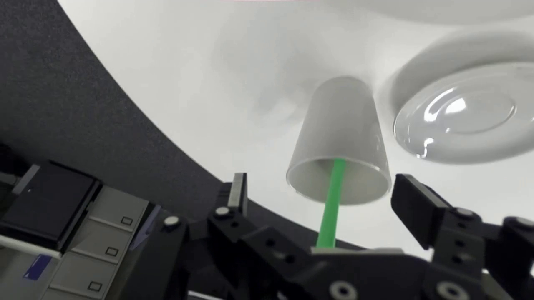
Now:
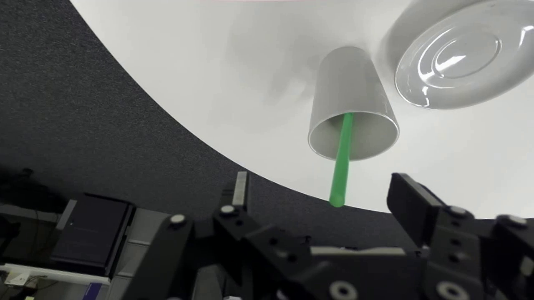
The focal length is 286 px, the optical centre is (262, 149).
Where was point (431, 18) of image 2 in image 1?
[448, 66]
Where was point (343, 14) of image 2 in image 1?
[352, 41]
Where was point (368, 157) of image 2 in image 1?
[350, 206]
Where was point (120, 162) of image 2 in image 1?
[93, 136]
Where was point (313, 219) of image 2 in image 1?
[282, 226]
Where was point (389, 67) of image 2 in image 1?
[390, 108]
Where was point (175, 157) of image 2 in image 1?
[152, 142]
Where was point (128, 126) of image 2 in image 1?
[107, 101]
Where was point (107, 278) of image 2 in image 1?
[58, 252]
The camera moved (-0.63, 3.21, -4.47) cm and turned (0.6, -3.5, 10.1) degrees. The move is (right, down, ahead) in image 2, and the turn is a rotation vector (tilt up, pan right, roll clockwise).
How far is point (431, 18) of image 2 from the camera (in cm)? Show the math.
In image 1: (448, 66)
Lens distortion: small
Without the rotation = (448, 66) rotated by (-0.6, 3.5, -10.1) degrees = (455, 32)
Parallax in x = 455 − 431 = 24 px
Pixels from centre = 455 − 262 = 193 px
Depth = (focal length × move right − pixels from centre × move ahead) / parallax = (286 × (-0.63) − 193 × (-4.47)) / 24 = (-180.18 − (-862.71)) / 24 = 682.53 / 24 = 28.4 cm
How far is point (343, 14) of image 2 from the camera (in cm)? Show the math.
In image 1: (352, 41)
Lens distortion: small
Without the rotation = (352, 41) rotated by (-0.6, 3.5, -10.1) degrees = (350, 27)
Parallax in y = 27 − 14 = 13 px
Pixels from centre = 27 − 149 = -122 px
Depth = (focal length × move down − pixels from centre × move ahead) / parallax = (286 × 3.21 − (-122) × (-4.47)) / 13 = (918.06 − 545.34) / 13 = 372.72 / 13 = 28.7 cm
